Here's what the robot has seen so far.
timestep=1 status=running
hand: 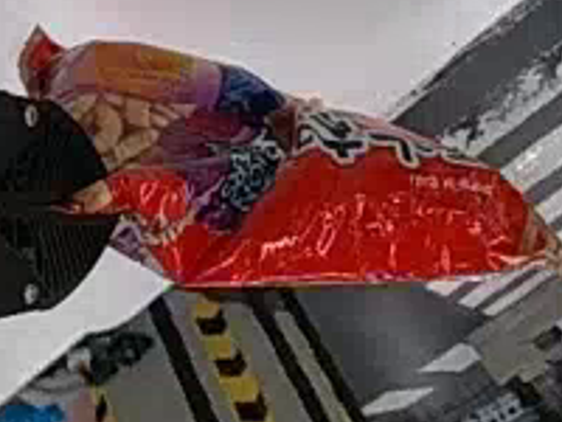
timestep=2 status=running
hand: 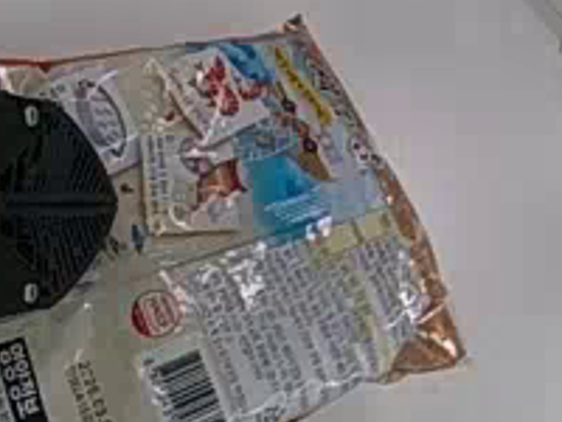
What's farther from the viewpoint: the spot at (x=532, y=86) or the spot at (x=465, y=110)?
the spot at (x=532, y=86)
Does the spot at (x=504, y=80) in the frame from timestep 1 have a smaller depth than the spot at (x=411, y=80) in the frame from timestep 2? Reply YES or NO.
NO
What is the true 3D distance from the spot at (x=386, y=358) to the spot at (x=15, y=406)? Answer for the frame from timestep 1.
348 cm
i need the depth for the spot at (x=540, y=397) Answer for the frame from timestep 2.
40 cm
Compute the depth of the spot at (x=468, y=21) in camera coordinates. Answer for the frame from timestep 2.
44 cm
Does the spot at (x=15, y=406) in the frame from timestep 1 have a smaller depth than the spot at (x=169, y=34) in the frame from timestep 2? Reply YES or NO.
NO
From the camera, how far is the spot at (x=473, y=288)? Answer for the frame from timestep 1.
464 cm
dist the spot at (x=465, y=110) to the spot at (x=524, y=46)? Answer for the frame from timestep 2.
12 cm
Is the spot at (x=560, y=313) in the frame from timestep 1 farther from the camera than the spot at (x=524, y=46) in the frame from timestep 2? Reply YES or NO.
YES
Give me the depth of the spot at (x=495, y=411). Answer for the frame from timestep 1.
1413 cm
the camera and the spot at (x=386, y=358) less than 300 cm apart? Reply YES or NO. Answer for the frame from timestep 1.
NO
